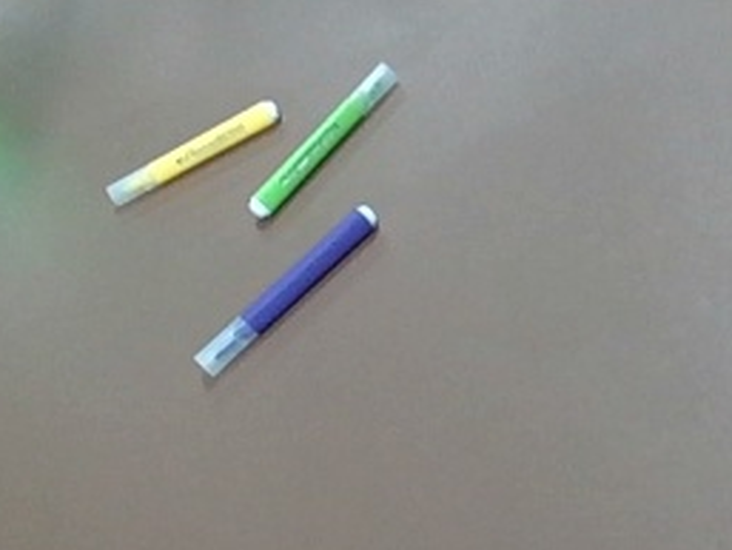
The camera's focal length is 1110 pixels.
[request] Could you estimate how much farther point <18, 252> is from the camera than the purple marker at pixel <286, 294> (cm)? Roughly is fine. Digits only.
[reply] 19
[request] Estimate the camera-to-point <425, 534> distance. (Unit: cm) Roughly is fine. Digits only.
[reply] 50
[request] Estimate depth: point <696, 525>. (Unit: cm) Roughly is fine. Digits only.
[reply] 43
